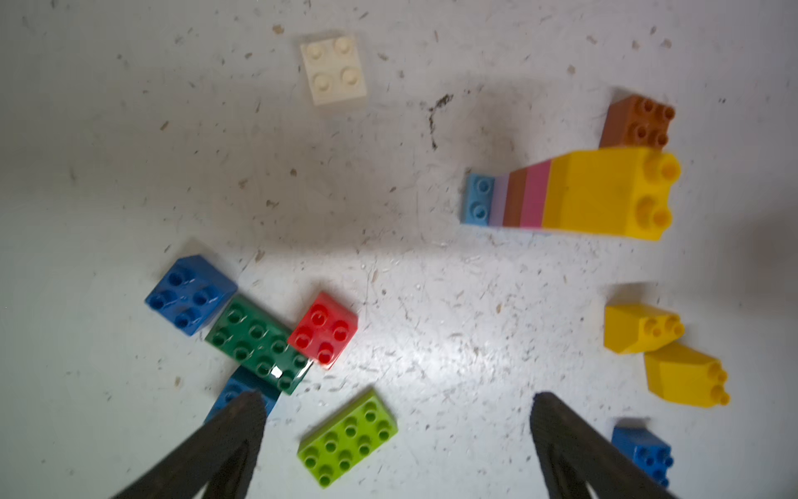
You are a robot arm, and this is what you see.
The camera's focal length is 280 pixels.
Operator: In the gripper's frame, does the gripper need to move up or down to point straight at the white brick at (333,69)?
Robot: Move the gripper up.
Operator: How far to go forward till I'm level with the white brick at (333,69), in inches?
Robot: Looks like 4.7 in.
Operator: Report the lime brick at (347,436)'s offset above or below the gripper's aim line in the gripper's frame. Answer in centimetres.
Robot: Shift 9.8 cm down.
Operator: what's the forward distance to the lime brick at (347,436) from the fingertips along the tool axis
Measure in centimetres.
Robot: 4.9 cm from the fingertips.
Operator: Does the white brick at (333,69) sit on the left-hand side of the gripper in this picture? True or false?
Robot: true
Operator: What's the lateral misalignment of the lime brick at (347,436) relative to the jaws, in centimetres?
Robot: Should be 3.3 cm left.
